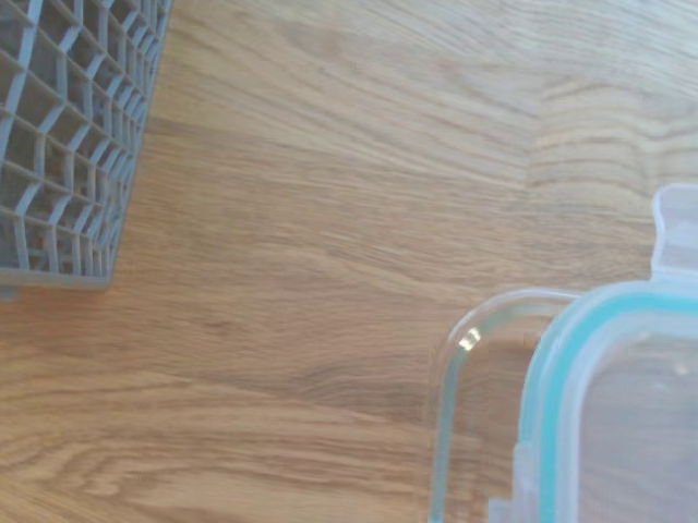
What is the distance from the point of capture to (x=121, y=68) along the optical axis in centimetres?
22.9

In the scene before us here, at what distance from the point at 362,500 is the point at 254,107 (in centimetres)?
16.2

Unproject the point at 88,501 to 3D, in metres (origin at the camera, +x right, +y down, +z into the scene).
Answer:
(-0.103, 0.090, 0.252)

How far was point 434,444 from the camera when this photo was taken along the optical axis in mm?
256

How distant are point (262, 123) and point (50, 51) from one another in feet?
0.32

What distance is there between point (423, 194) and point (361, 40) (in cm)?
6.9

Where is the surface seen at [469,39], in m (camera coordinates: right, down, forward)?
(0.046, -0.093, 0.271)

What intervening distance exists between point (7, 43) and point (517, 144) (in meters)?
0.18

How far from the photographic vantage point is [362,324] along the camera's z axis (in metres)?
0.26

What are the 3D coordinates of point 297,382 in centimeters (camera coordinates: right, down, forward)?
(-2.4, 4.6, 25.7)

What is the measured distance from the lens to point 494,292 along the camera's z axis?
0.26 metres

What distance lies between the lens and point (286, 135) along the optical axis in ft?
0.87

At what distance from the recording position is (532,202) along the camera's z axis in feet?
0.87

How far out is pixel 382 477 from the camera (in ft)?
0.83

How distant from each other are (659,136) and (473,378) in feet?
0.41

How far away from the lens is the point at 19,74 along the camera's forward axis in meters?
0.16

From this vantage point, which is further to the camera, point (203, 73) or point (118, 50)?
point (203, 73)

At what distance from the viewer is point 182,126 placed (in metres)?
0.27

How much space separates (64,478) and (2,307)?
71mm

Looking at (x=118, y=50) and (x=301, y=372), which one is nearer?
(x=118, y=50)

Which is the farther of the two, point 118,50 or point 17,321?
point 17,321
